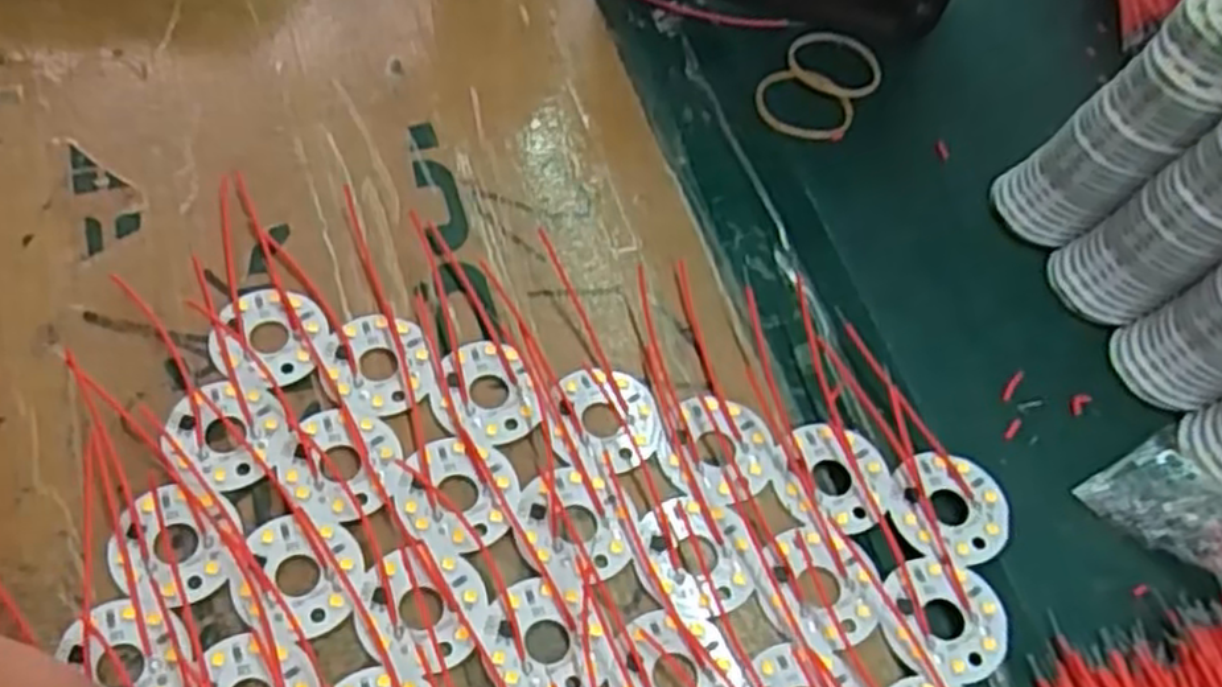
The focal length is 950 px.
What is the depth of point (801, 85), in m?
0.309
